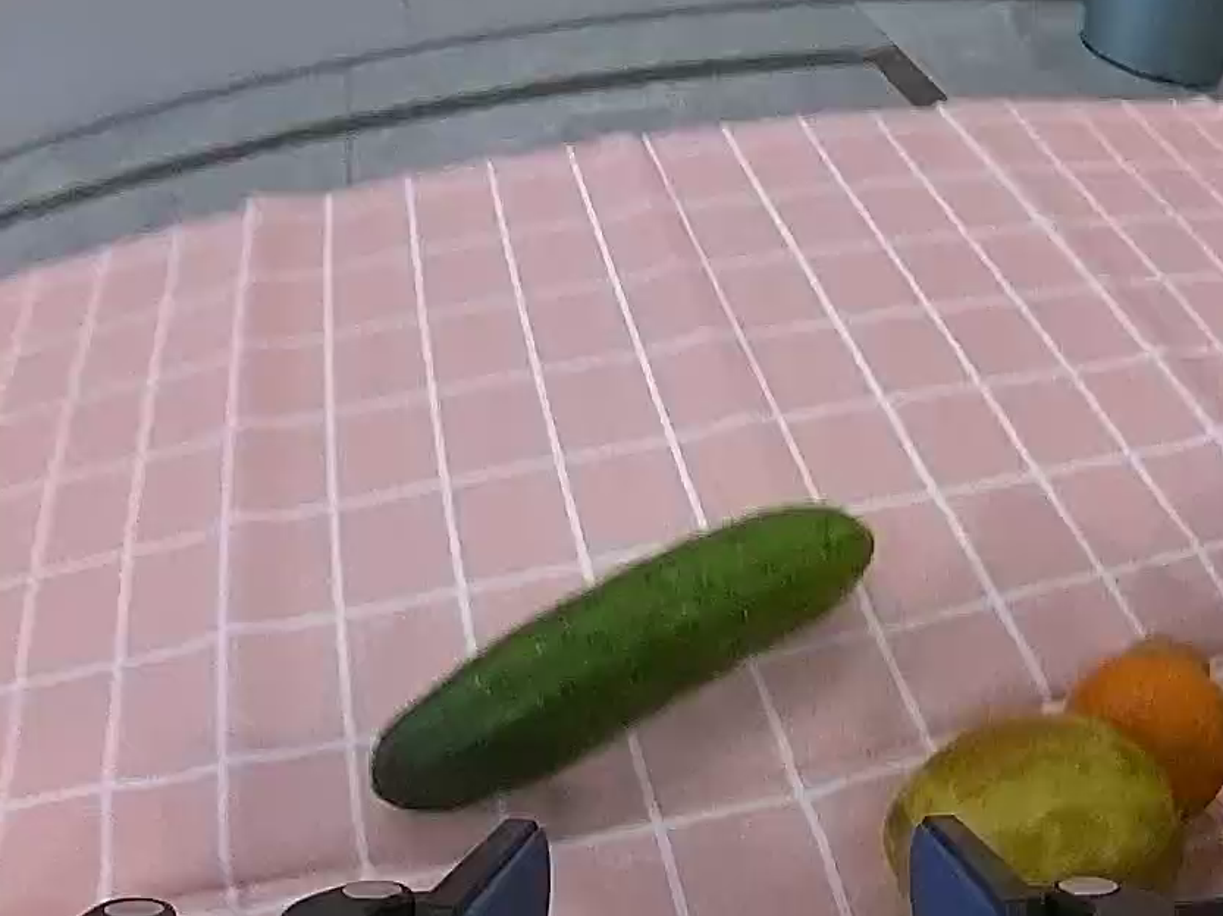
If the cucumber slid into the large yellow-green fruit seen at (1040, 799), which way would the large yellow-green fruit seen at (1040, 799) get knocked from the camera's view, right or left? Format: JSON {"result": "right"}
For an arm entering from the right edge of the camera's view, which of the cucumber or the large yellow-green fruit seen at (1040, 799) is first in line? Format: JSON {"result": "the large yellow-green fruit"}
Which half, bottom or top, does the pink checked cloth seen at (166, 513) occupy after the frame is given a three-quarter turn anticlockwise? Format: JSON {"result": "top"}
